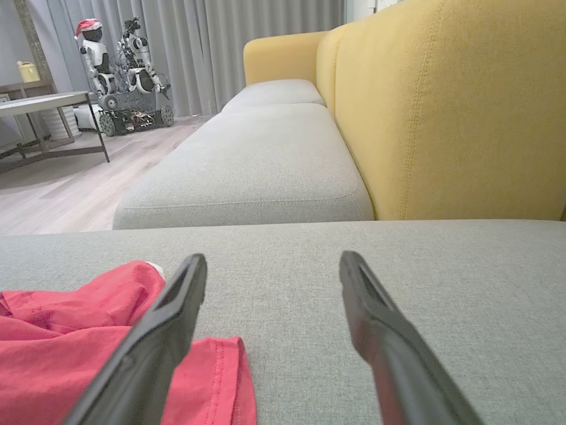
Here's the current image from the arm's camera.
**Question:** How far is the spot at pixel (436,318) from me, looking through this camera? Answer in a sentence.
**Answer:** Relative to the camera, the spot at pixel (436,318) sits at a depth of 284 millimetres.

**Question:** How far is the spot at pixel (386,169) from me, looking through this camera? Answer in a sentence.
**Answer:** Relative to the camera, the spot at pixel (386,169) sits at a depth of 645 millimetres.

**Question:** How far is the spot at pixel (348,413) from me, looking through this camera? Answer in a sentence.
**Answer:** Relative to the camera, the spot at pixel (348,413) sits at a depth of 213 millimetres.

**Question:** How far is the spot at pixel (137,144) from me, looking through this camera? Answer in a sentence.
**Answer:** Relative to the camera, the spot at pixel (137,144) sits at a depth of 2713 millimetres.

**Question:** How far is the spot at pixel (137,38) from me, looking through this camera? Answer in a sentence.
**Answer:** Relative to the camera, the spot at pixel (137,38) sits at a depth of 3147 millimetres.

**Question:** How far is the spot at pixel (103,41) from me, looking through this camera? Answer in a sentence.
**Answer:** Relative to the camera, the spot at pixel (103,41) sits at a depth of 3466 millimetres.

